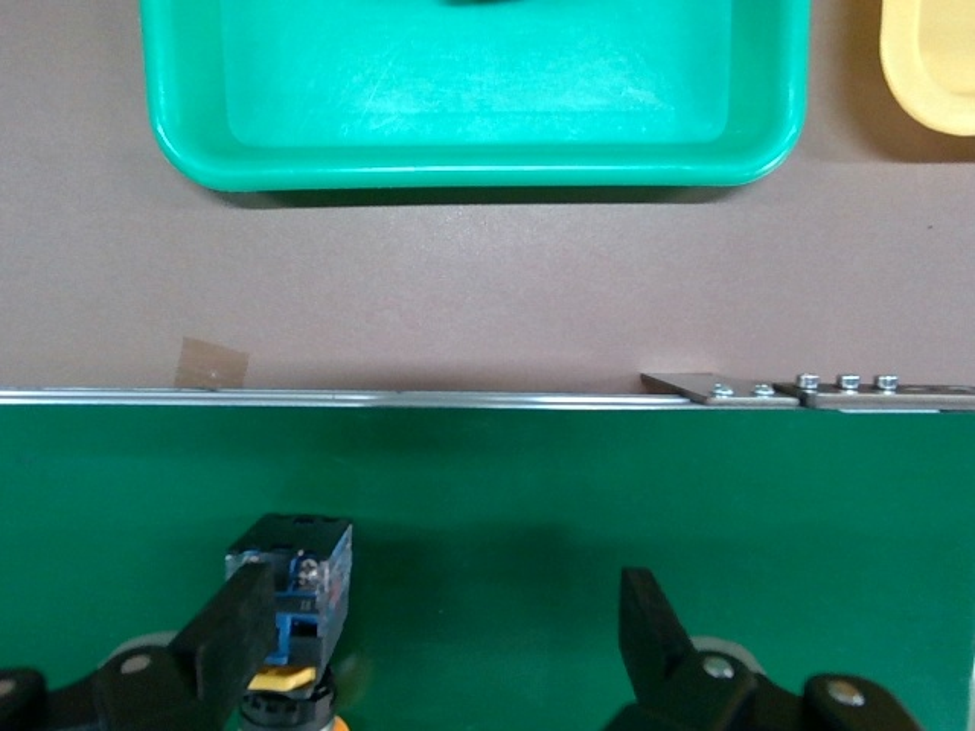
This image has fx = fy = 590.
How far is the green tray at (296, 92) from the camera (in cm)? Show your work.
Real size ≈ 25.1 cm
Opposite edges: (148, 95), (805, 95)
Size in pixels = 805 − 148 = 657 px
Depth = focal length × real size ÷ size in pixels = 590 × 25.1 ÷ 657 = 22.5 cm
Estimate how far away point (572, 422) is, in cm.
19.3
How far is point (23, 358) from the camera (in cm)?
25.5
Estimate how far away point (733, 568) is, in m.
0.20
